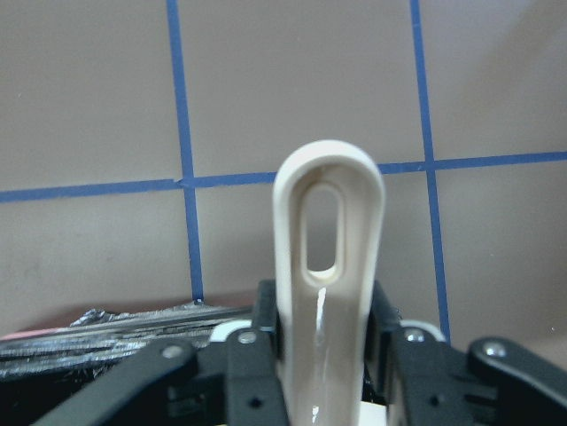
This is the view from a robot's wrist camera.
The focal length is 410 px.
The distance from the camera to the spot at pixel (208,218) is 38.5 cm.
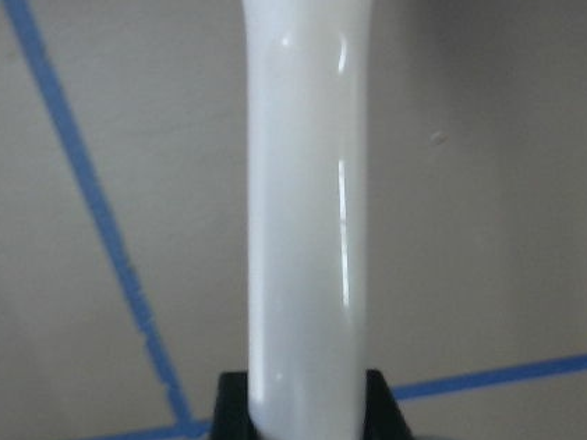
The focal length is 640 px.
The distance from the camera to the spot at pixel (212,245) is 30.1 cm.
